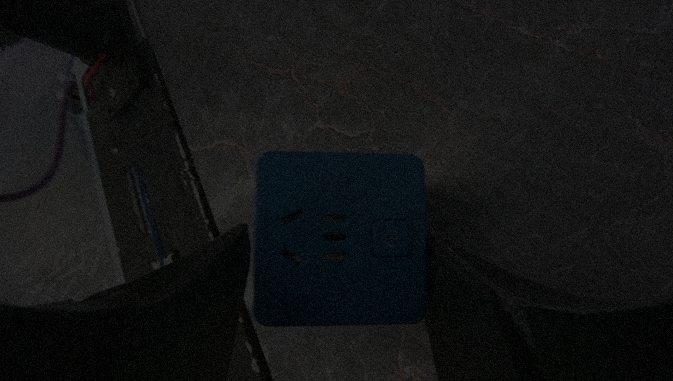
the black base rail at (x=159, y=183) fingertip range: 8.2 inches
